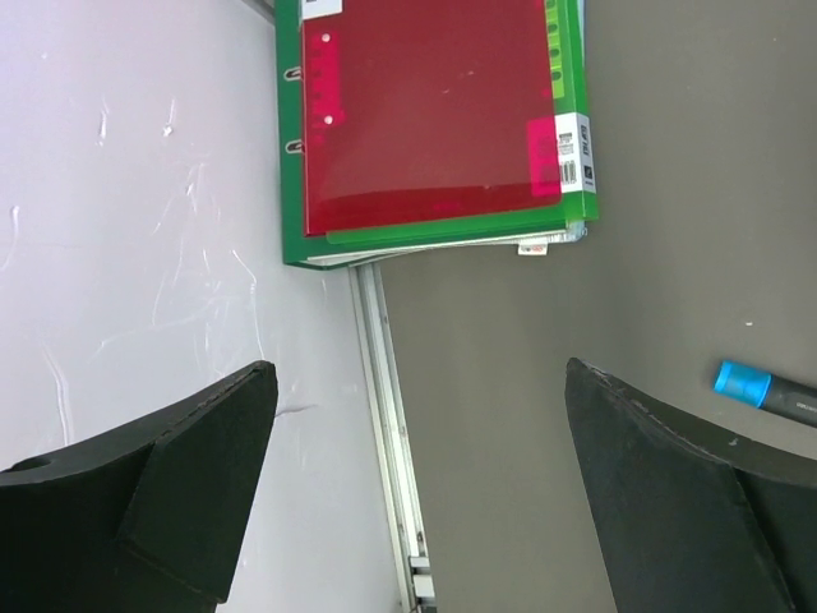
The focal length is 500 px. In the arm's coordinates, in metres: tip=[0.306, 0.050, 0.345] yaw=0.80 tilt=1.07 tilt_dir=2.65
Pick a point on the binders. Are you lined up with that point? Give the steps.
Binders: pixel (434, 115)
Spot straight below the gripper: (592, 374)
Gap right in the image ≈ -0.122 m
Gap up in the image ≈ 0.243 m
Image right, in the arm's axes = (cos(yaw), sin(yaw)) = (cos(0.80), sin(0.80)) = (0.697, 0.717)
Image up, in the arm's axes = (-sin(yaw), cos(yaw)) = (-0.717, 0.697)
Move = gap right × image right + gap up × image up = -0.122 × (0.697, 0.717) + 0.243 × (-0.717, 0.697) = (-0.259, 0.082) m
New position = tip + move = (0.306, 0.050) + (-0.259, 0.082) = (0.047, 0.132) m
Distance to move = √((-0.259)² + 0.082²) = 0.272 m
Lined up (within 0.02 m)? 0.272 ≥ 0.02, so no
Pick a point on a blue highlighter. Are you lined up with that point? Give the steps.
Blue highlighter: pixel (766, 390)
Spot straight below the gripper: (592, 374)
Gap right in the image ≈ 0.125 m
Gap up in the image ≈ -0.012 m
Image right, in the arm's axes = (cos(yaw), sin(yaw)) = (cos(0.80), sin(0.80)) = (0.697, 0.717)
Image up, in the arm's axes = (-sin(yaw), cos(yaw)) = (-0.717, 0.697)
Move = gap right × image right + gap up × image up = 0.125 × (0.697, 0.717) + (-0.012) × (-0.717, 0.697) = (0.096, 0.081) m
New position = tip + move = (0.306, 0.050) + (0.096, 0.081) = (0.402, 0.131) m
Distance to move = √(0.096² + 0.081²) = 0.126 m
Lined up (within 0.02 m)? 0.126 ≥ 0.02, so no
